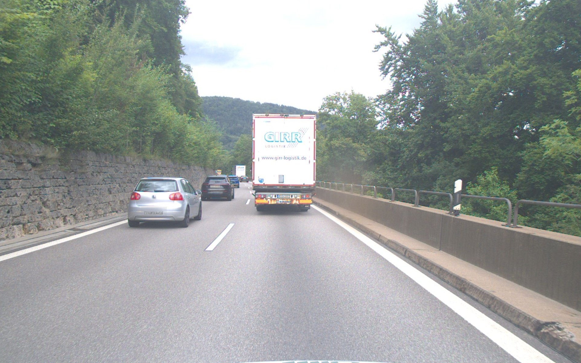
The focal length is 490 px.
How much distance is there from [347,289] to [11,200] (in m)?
8.79

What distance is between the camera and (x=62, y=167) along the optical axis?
14.9 m

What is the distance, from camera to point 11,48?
11.1 metres

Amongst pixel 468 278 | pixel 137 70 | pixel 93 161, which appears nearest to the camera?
pixel 468 278

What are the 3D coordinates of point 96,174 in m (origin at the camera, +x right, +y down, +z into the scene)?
(-6.89, -0.23, 17.53)

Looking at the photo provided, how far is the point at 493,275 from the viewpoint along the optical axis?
7.15 meters

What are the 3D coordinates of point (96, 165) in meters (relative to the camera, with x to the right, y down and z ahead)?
(-6.96, -0.56, 17.69)

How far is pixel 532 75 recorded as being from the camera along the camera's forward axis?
23.3m

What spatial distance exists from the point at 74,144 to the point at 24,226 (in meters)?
3.79

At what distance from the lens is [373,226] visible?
1411 cm

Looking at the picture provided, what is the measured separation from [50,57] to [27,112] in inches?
70.0

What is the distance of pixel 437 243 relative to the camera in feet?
33.3

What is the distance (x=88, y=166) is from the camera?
664 inches

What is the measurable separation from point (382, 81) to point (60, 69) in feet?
94.3

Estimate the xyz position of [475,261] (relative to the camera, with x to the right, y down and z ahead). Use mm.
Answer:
(3107, 1269, 8199)

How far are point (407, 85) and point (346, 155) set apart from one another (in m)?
20.0

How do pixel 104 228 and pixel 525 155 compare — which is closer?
pixel 104 228

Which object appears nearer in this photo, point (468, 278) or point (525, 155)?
point (468, 278)

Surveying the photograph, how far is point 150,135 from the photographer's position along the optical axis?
28149 millimetres

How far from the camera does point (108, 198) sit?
1803cm

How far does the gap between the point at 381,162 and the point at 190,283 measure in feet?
108

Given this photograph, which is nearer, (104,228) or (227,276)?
(227,276)

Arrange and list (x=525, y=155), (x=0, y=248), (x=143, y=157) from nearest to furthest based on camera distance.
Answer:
(x=0, y=248), (x=525, y=155), (x=143, y=157)
